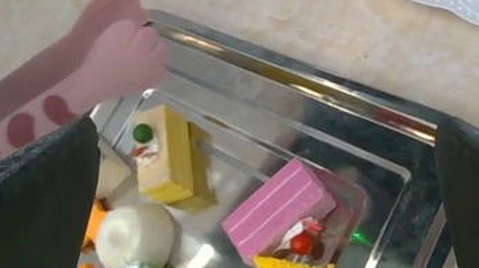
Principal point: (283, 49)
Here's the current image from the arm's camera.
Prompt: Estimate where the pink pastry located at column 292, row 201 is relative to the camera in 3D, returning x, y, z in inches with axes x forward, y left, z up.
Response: (14.6, -0.2, -3.7)

